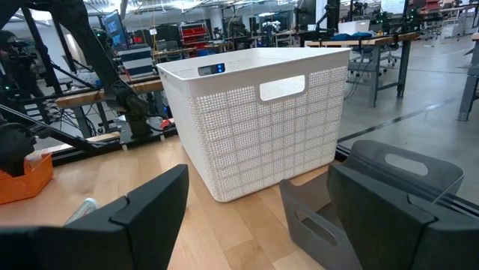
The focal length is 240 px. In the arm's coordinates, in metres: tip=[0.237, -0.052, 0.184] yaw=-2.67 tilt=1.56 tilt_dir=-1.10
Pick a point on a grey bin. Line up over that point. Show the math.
Grey bin: at (310, 224)
Going straight down, the gripper lands: below the image
Offset right in the image ≈ 0.053 m
Offset up in the image ≈ 0.132 m
Image right, in the arm's axes = (cos(yaw), sin(yaw)) = (cos(-2.67), sin(-2.67)) = (-0.891, -0.454)
Image up, in the arm's axes = (-sin(yaw), cos(yaw)) = (0.454, -0.891)
Move = offset right × image right + offset up × image up = 0.053 × (-0.891, -0.454) + 0.132 × (0.454, -0.891) = (0.013, -0.142) m
New position = tip + move = (0.237, -0.052) + (0.013, -0.142) = (0.250, -0.194) m
Length of the move = √(0.013² + (-0.142)²) = 0.143 m
Lined up before the move (within 0.02 m)? 0.143 ≥ 0.02, so no
